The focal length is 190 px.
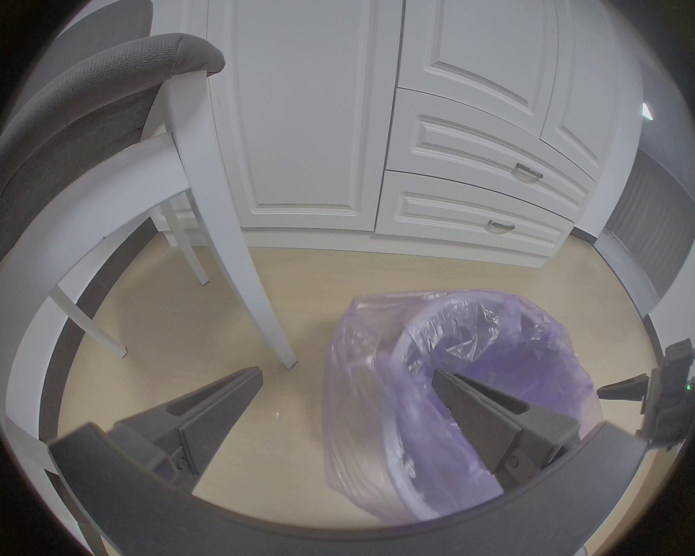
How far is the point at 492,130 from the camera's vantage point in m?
0.288

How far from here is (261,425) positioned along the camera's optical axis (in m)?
0.263

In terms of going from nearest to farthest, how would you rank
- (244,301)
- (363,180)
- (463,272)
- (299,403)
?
(244,301), (299,403), (363,180), (463,272)

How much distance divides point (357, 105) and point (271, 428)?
636mm

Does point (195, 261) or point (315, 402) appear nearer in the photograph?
point (315, 402)

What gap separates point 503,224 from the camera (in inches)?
18.49

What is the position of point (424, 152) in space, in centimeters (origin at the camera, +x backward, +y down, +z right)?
(-35.8, -28.6, 17.5)

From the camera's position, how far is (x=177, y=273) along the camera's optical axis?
0.490m

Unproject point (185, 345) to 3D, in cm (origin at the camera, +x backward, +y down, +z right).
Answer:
(-34.3, 15.9, -38.2)

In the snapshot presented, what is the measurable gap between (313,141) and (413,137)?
0.219 meters

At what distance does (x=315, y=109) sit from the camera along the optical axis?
0.301 m

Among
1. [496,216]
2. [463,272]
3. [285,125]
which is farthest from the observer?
[463,272]

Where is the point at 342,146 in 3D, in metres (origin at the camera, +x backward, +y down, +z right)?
(-0.361, -0.291, -0.010)

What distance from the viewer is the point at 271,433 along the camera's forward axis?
256 mm

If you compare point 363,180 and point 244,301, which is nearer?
point 244,301

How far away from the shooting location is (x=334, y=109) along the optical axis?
0.988 ft

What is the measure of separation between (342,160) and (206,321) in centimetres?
50.7

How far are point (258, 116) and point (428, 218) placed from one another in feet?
1.619

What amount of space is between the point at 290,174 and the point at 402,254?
0.410m

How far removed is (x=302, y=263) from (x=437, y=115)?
509 millimetres

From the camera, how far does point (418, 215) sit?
482 millimetres

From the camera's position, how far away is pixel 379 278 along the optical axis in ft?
1.719

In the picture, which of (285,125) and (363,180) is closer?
(285,125)
